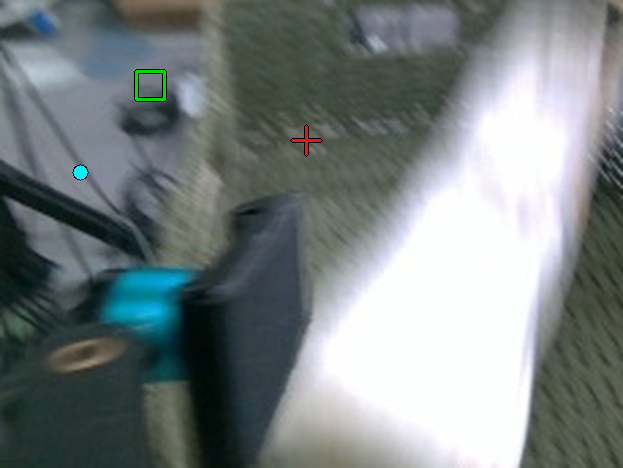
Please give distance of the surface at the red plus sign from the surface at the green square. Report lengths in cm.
179
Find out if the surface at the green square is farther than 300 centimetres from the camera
Nope.
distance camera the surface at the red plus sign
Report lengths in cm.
46
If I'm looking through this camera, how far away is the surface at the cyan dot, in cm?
175
